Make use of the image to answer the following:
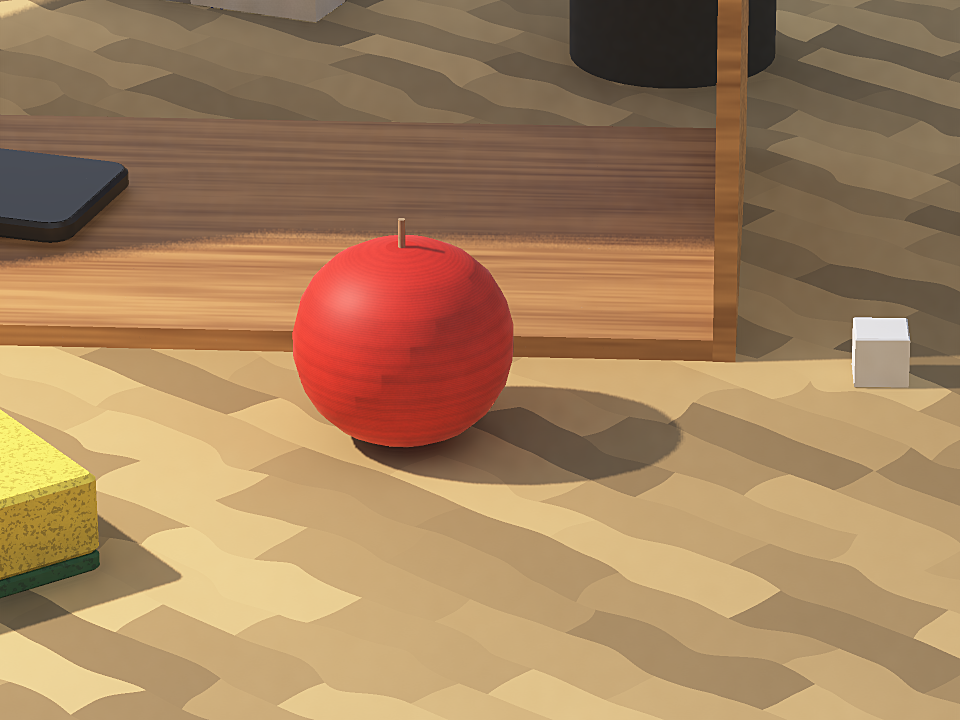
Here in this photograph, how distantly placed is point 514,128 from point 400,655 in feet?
1.44

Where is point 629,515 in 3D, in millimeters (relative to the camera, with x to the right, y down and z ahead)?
(50, 52, 1460)

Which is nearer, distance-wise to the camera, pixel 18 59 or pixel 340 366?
pixel 340 366

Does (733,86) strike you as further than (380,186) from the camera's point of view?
No

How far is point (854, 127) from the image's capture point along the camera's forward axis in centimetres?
178.7

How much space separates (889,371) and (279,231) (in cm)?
25.7

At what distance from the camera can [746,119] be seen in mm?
1760

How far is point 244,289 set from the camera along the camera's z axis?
161.7cm

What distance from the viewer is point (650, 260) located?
1.64 metres

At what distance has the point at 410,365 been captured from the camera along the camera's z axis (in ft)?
4.82

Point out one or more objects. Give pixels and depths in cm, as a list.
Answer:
- cube (880,353): 154.6 cm

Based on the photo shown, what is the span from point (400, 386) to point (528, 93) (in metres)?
0.38

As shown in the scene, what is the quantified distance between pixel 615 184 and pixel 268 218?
13.8 centimetres

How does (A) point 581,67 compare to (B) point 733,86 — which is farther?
(A) point 581,67

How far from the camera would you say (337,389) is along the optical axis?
1.48 metres

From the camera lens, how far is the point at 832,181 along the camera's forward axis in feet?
5.68

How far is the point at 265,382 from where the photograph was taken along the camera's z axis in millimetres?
1561

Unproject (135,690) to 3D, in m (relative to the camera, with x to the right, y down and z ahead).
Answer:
(-0.106, 0.102, 1.351)
